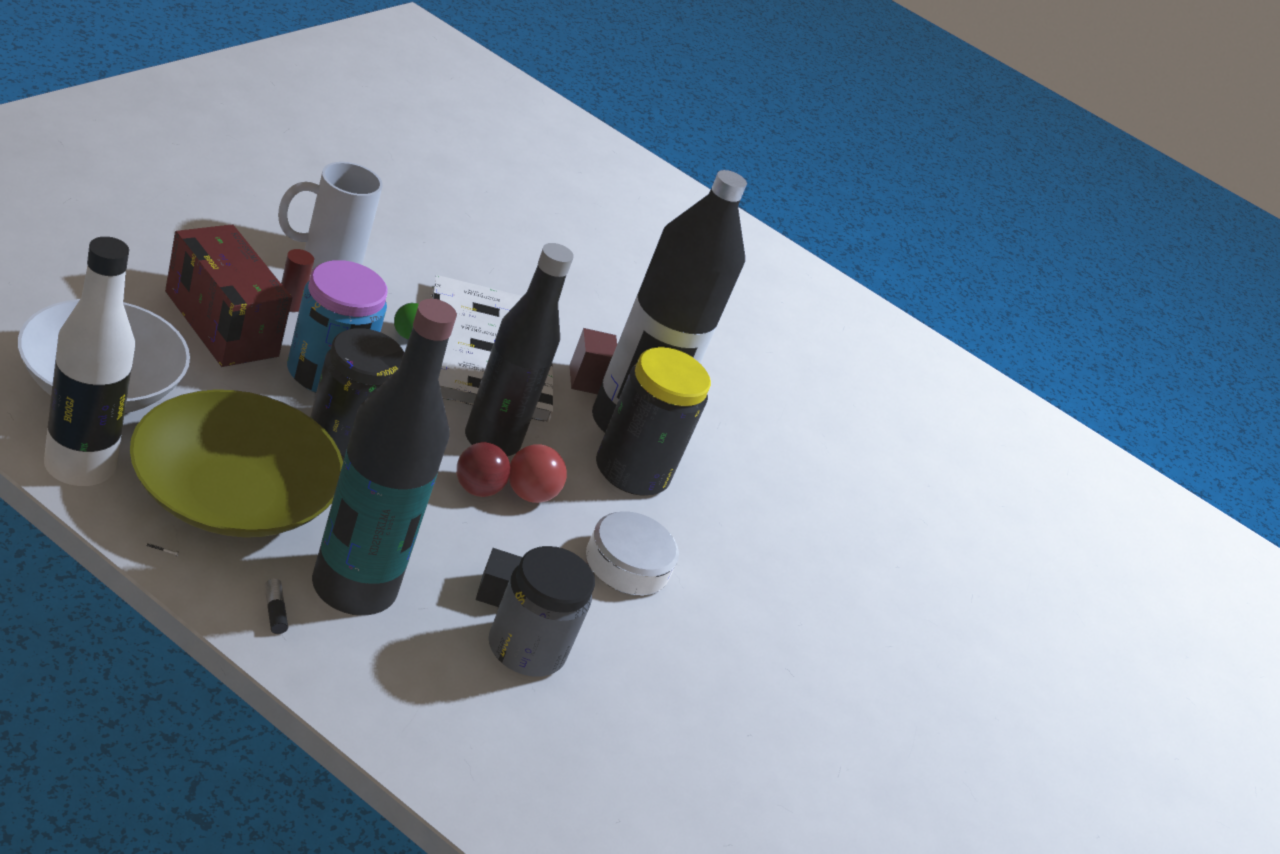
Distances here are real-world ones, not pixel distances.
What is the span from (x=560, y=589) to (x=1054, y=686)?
1.865 ft

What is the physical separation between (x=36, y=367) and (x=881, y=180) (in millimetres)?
3393

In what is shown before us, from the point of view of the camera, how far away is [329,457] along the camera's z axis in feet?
4.50

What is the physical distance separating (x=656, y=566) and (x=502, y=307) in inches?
16.52

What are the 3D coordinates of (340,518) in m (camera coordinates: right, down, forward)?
(-0.246, 0.075, 1.226)

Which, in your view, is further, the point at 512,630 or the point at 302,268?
the point at 302,268

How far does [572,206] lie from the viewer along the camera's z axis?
6.340 ft

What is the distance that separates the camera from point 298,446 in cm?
138.8

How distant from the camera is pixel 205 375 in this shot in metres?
1.45

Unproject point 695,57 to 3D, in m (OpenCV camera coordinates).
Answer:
(0.174, -1.158, 4.678)

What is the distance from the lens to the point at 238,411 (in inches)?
54.65

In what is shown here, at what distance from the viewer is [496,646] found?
1.28m

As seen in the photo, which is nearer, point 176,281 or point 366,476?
point 366,476

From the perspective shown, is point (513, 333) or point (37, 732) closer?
point (513, 333)

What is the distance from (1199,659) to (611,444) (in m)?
0.69

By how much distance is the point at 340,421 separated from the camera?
1394 millimetres

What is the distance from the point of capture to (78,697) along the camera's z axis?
2166 millimetres
